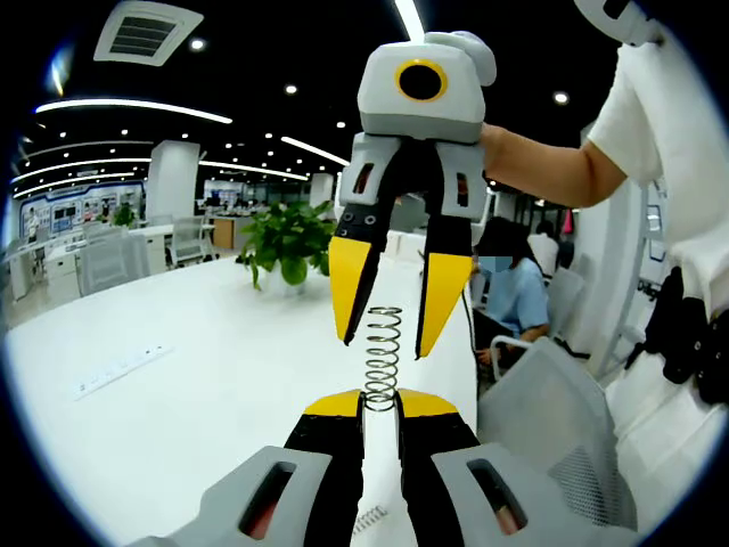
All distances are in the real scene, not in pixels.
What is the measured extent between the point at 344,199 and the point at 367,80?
0.073 metres

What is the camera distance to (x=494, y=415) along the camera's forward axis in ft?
0.999

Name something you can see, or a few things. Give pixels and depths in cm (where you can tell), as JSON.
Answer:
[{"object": "spring", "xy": [382, 352]}, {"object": "potted plant", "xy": [285, 241], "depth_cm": 59.2}]

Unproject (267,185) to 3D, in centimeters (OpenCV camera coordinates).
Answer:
(-281.1, -245.0, 560.6)

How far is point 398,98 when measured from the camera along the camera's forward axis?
0.347ft

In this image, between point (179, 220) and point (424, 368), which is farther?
point (179, 220)

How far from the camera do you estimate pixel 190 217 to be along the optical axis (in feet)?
7.341

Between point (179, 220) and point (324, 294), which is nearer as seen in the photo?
point (324, 294)

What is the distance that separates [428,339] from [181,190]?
6135mm

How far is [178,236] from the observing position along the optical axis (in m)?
2.143

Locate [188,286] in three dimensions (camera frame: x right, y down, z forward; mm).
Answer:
(-663, 31, 679)

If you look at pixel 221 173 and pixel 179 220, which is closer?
pixel 179 220

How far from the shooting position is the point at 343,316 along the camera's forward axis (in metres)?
0.111

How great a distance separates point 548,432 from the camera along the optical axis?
0.193 metres

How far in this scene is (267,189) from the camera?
5630mm

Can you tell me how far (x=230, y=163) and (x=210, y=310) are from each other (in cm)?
652.8

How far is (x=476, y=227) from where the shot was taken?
0.371 feet

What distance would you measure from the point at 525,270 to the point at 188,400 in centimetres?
128.5
